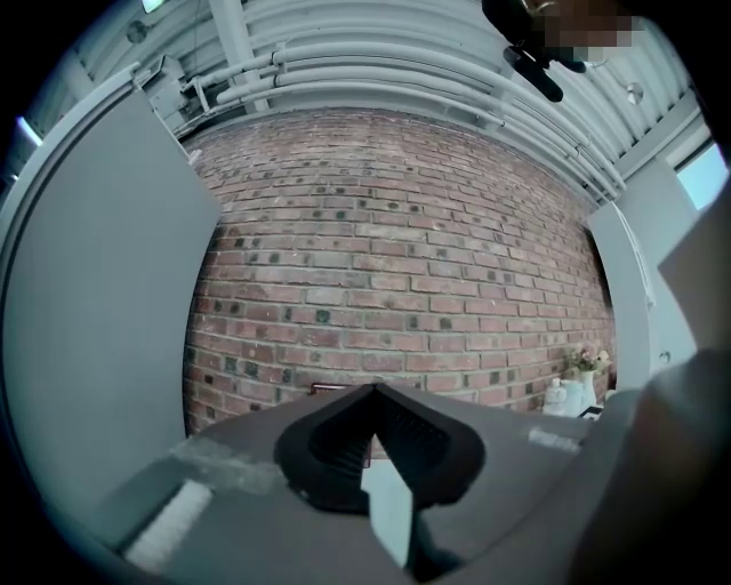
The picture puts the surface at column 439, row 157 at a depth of 67.8 cm.
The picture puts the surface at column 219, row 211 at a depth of 45.4 cm.
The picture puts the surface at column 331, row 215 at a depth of 55.1 cm.
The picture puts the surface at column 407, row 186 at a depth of 60.5 cm.
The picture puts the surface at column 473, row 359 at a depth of 45.7 cm.
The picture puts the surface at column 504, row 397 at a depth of 42.8 cm.
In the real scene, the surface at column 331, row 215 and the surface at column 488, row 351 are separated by 68.1 cm, point to point.
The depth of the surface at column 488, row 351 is 46.5 cm.
